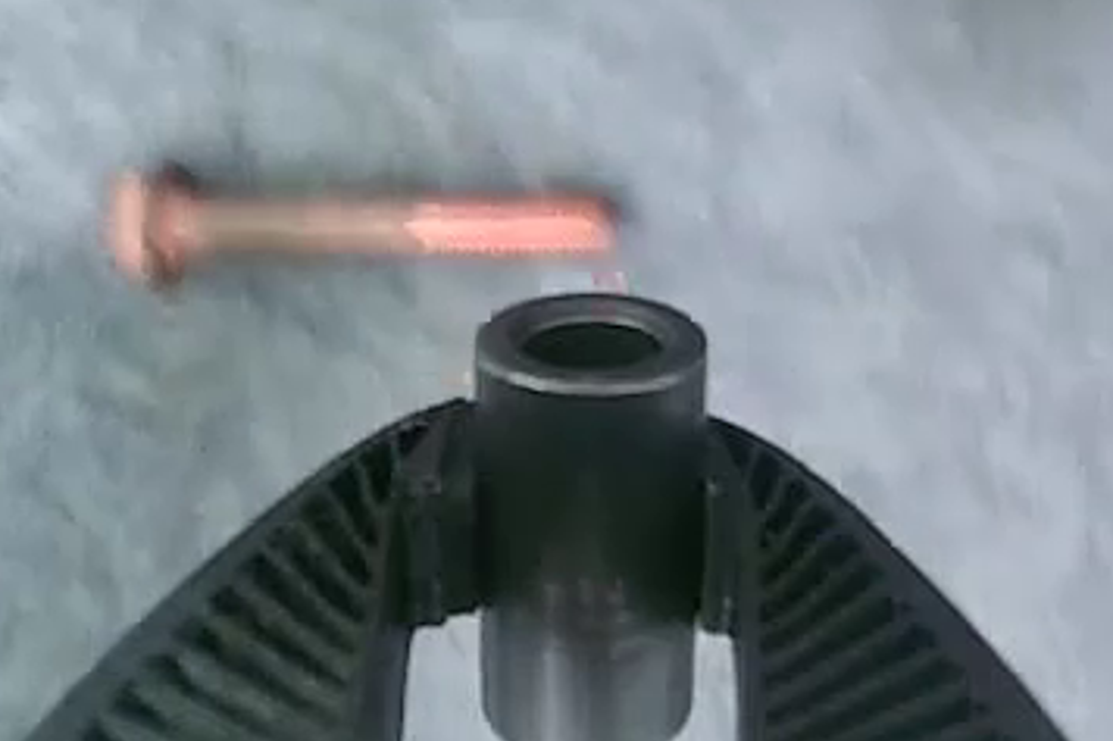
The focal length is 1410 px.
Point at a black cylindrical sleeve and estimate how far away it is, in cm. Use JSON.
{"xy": [586, 564], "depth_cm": 11.8}
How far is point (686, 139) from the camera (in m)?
0.213
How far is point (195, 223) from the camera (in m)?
0.207
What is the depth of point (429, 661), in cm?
24.1
